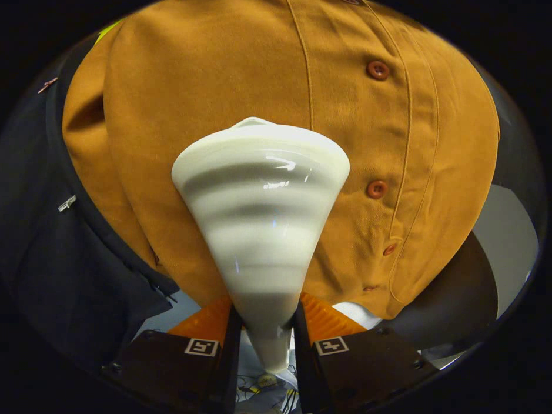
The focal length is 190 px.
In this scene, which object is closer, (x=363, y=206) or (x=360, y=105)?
(x=360, y=105)

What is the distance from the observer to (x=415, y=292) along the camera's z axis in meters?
0.204

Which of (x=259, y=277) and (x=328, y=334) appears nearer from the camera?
(x=328, y=334)

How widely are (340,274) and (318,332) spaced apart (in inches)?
3.65

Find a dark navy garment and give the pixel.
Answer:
[63, 259]

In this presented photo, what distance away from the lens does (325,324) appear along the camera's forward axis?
0.085m

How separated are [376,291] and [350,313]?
0.076 meters

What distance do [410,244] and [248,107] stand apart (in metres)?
0.204

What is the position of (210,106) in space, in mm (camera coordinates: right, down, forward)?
(-35, -65, 89)

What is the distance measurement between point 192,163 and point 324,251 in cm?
12.1

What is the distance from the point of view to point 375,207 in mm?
136

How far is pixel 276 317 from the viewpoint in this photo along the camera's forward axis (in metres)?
0.100

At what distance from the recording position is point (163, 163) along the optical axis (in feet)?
0.340

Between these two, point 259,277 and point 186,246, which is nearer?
point 259,277

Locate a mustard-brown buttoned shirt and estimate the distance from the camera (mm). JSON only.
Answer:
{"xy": [216, 82], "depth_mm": 80}

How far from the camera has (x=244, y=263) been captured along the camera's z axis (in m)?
0.102

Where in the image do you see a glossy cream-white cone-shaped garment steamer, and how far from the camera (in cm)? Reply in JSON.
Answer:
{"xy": [262, 211], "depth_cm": 10.0}

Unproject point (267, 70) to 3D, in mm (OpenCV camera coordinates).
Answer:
(-3, -86, 80)

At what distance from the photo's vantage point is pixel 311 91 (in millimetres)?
90

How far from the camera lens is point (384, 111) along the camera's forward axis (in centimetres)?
9.4
